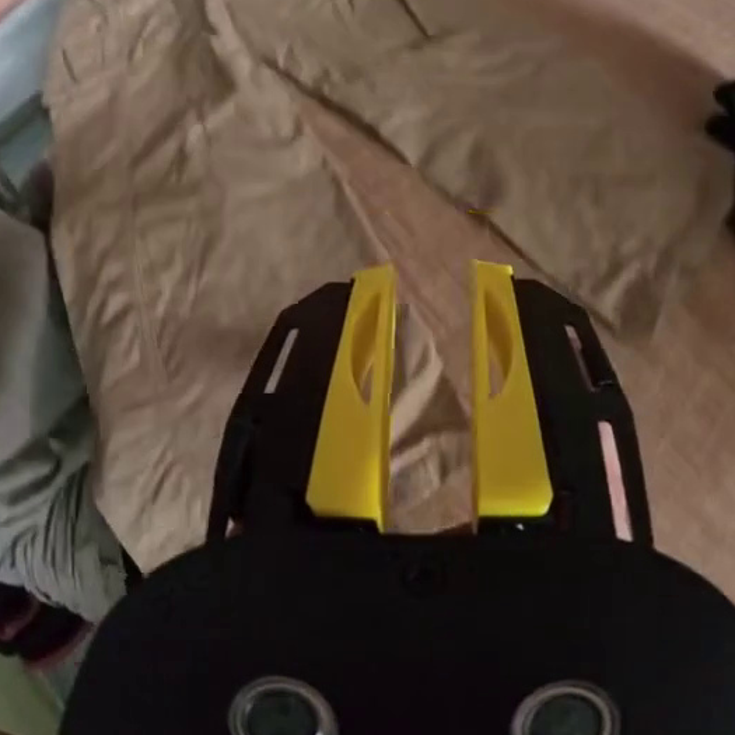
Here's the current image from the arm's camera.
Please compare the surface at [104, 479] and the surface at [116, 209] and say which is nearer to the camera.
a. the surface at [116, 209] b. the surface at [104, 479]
b
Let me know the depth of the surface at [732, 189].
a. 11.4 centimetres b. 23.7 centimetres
b
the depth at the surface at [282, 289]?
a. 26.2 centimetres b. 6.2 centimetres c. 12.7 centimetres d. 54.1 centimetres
a
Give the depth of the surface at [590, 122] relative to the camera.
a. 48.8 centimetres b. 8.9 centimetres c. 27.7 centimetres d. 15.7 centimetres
c
